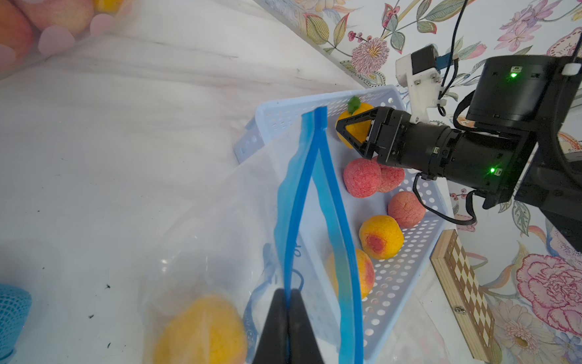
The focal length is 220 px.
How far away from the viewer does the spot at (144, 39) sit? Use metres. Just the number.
0.231
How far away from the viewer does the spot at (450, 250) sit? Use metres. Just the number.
0.519
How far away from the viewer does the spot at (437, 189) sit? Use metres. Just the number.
0.408
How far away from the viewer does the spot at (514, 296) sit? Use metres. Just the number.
0.586
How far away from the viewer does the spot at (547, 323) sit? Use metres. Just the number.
0.536
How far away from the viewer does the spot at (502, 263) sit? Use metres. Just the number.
0.616
